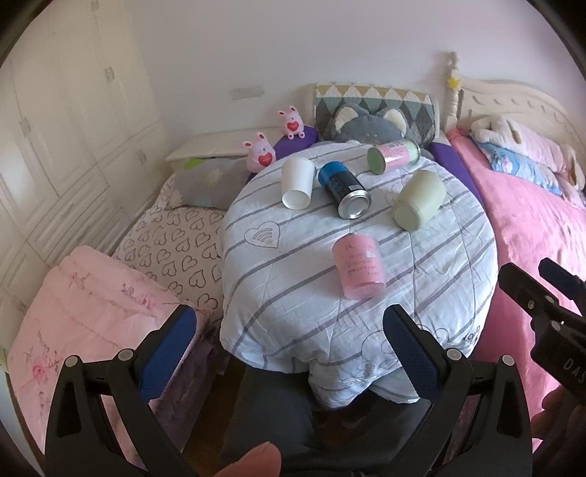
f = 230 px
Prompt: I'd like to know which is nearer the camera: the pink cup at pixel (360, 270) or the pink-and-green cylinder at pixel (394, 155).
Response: The pink cup.

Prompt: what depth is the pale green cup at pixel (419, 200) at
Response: 32 centimeters or so.

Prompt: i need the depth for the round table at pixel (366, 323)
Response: That's 26 centimeters.

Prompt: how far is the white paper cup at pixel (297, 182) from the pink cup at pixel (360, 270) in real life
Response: approx 21 centimeters

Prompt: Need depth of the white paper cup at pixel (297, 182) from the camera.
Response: It's 40 centimeters away.

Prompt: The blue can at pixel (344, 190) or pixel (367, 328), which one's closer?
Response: Pixel (367, 328) is nearer the lens.

